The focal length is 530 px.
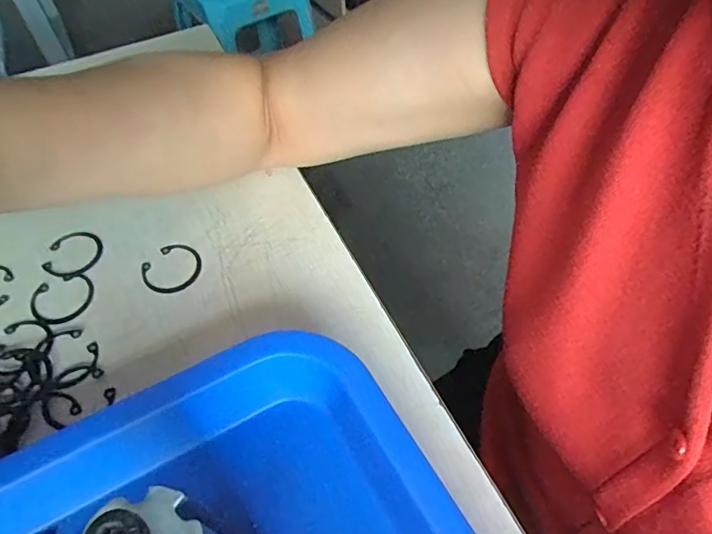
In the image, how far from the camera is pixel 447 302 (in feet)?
3.861

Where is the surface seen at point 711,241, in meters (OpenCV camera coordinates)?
(0.117, -0.008, 0.176)

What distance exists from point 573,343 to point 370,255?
1.010 m

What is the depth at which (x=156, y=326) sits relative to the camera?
1.024 feet

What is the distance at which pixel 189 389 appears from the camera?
253mm

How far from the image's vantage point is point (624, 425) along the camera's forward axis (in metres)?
0.219

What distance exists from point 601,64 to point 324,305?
0.190 meters

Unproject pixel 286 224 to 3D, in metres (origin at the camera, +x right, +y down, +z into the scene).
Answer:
(-0.046, -0.028, 0.354)

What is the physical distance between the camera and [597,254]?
0.211 metres

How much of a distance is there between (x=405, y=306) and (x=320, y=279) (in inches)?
36.51

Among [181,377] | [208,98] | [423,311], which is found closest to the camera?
[181,377]

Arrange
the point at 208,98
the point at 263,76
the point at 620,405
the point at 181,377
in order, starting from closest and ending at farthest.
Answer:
the point at 620,405, the point at 181,377, the point at 208,98, the point at 263,76

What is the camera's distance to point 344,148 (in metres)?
0.324

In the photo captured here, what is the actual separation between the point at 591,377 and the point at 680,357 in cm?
4.2

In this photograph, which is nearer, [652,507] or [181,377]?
[652,507]

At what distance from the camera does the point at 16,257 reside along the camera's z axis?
1.103ft

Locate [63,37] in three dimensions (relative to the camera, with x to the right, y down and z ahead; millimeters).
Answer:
(-934, -732, 1699)

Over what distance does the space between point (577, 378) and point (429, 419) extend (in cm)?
7.8

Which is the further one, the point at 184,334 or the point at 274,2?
the point at 274,2

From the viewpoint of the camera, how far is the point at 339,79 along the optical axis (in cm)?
28.7

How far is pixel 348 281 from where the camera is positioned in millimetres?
324

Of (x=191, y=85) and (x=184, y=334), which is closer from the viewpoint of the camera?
(x=191, y=85)

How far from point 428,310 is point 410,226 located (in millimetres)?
209
